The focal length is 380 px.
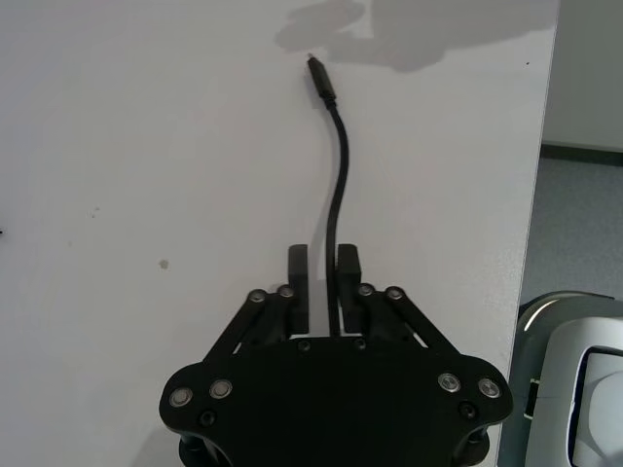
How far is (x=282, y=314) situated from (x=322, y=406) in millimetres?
52

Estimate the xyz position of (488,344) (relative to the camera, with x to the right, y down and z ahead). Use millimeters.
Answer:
(79, 49, 169)

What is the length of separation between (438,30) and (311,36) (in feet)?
0.270

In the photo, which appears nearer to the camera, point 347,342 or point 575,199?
point 347,342

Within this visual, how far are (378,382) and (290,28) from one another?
24.3cm

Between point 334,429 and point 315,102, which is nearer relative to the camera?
point 334,429

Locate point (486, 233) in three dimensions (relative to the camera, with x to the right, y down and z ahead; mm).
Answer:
(87, -1, 189)

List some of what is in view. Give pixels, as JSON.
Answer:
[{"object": "thin black data cable", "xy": [343, 155]}]

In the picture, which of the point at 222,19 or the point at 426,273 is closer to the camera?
the point at 426,273

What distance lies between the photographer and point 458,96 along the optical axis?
8.71 inches

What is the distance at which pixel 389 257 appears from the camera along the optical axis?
192 millimetres

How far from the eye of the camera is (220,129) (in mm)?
243

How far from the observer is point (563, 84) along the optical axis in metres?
0.875

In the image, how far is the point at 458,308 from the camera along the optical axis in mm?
177

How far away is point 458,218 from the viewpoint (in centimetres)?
19.3

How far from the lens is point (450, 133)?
21.3 centimetres

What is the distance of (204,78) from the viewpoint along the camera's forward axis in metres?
0.263

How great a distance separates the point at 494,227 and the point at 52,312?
250 millimetres
